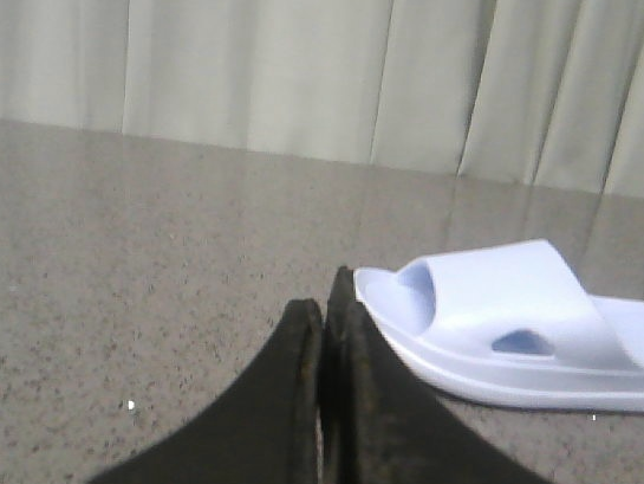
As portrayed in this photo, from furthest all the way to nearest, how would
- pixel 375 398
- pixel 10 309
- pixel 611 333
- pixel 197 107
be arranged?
pixel 197 107 > pixel 10 309 > pixel 611 333 > pixel 375 398

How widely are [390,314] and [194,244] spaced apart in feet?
0.59

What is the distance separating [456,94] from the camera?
713mm

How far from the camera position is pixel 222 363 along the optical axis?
302mm

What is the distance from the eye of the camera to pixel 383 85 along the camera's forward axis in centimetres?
71.1

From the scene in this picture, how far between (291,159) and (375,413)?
0.67 m

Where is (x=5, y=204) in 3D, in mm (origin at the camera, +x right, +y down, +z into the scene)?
(-255, -31, 473)

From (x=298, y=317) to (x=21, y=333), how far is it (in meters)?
0.25

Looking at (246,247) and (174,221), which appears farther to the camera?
(174,221)

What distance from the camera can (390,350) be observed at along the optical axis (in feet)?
0.33

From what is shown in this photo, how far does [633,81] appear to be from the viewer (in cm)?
72.5

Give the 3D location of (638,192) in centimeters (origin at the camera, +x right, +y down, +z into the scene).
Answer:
(42.0, -6.6, 76.6)

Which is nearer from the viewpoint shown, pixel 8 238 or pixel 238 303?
pixel 238 303

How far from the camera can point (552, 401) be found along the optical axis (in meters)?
0.30

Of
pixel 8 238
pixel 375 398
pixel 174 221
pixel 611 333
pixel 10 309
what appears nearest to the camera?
pixel 375 398

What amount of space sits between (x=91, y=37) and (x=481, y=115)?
48.3cm

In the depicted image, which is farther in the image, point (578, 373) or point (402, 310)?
point (402, 310)

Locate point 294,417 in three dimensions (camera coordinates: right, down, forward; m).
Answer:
(-0.003, 0.023, 0.077)

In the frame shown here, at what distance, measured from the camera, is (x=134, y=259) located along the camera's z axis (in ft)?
1.33

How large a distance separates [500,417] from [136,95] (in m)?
0.60

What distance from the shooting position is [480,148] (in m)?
0.74

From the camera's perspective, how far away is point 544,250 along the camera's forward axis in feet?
1.12

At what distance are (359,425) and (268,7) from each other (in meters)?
0.67
